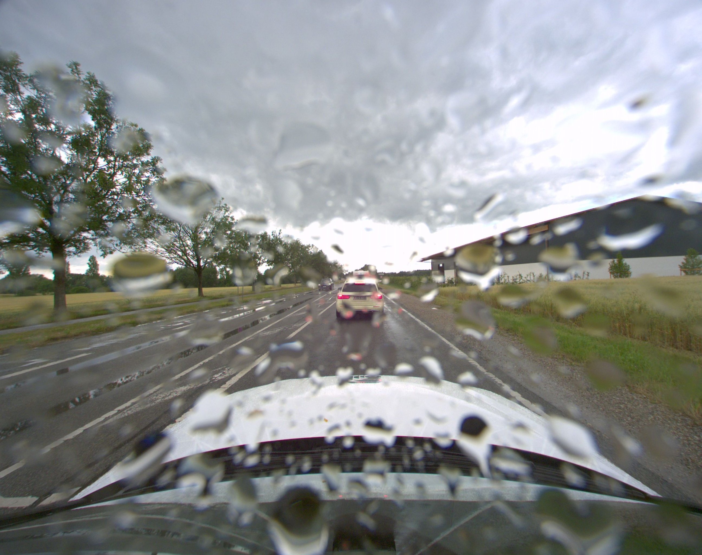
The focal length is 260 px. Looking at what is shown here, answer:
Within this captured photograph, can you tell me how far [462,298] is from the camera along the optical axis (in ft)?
62.3

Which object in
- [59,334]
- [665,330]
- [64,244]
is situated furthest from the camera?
[64,244]

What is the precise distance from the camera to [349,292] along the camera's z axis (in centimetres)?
929

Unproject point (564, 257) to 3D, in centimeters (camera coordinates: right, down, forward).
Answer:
(2611, -234, 3291)

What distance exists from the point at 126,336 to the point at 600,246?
45.5 m

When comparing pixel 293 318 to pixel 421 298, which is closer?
pixel 293 318

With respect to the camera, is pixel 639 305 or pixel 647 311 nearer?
pixel 647 311

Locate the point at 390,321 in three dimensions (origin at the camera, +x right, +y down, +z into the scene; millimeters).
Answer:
(1185, 1554, 9120)

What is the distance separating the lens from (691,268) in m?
27.7

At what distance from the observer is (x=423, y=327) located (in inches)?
308

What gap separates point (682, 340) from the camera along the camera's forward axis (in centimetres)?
598

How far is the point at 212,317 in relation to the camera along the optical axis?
1251 cm

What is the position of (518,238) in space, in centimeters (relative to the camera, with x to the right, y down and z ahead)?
(2465, -554, 3978)

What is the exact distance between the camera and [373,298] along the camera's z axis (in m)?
9.24

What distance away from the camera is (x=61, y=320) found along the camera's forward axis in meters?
14.3

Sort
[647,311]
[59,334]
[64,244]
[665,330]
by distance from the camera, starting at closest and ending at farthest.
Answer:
1. [665,330]
2. [647,311]
3. [59,334]
4. [64,244]

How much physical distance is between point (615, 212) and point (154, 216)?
49314 mm

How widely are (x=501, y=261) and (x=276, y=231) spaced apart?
44003mm

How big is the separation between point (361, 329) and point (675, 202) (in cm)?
4700

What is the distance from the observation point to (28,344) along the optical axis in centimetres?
795

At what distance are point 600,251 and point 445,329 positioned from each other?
37.8 meters

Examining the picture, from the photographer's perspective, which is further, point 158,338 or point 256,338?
point 158,338

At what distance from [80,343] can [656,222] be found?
52.6 m
